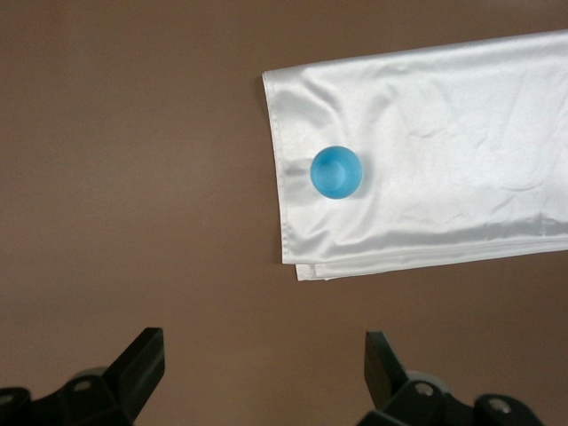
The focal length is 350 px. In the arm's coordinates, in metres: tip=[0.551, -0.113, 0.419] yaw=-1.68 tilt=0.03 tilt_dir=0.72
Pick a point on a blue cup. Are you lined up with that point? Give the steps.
Blue cup: at (335, 172)
Spot straight below the gripper: (286, 237)
Gap right in the image ≈ 0.072 m
Gap up in the image ≈ 0.101 m
Image right, in the arm's axes = (cos(yaw), sin(yaw)) = (cos(-1.68), sin(-1.68)) = (-0.109, -0.994)
Image up, in the arm's axes = (-sin(yaw), cos(yaw)) = (0.994, -0.109)
Move = gap right · image right + gap up · image up = 0.072 · (-0.109, -0.994) + 0.101 · (0.994, -0.109) = (0.093, -0.083) m
Target = tip + move = (0.551, -0.113) + (0.093, -0.083) = (0.644, -0.196) m
Distance to move = √(0.093² + (-0.083)²) = 0.125 m
Lined up (within 0.02 m)? 0.125 ≥ 0.02, so no
